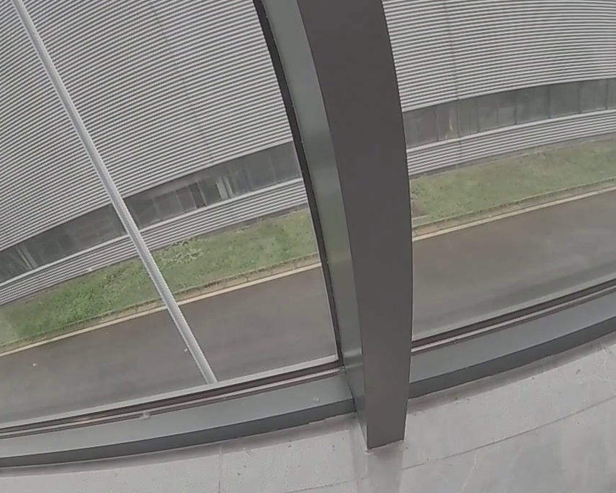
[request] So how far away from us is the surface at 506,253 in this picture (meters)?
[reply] ~0.65 m.
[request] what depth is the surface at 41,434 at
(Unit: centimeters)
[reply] ~59 cm.
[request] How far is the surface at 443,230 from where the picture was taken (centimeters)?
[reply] ~60 cm.
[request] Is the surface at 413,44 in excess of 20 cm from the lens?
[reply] Yes.
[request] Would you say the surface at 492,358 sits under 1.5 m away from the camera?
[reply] Yes.
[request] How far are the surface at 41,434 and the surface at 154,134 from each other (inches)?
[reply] ~27 in.
